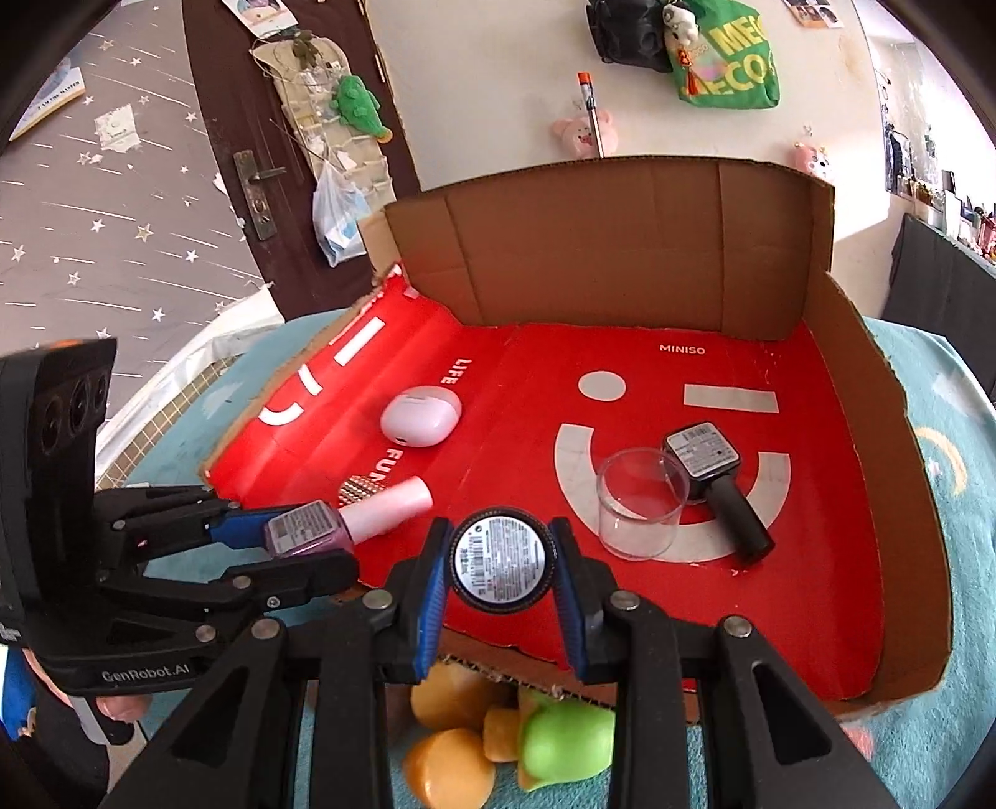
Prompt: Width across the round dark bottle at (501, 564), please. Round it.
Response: 3 centimeters

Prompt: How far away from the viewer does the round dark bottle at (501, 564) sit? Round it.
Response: 10 centimeters

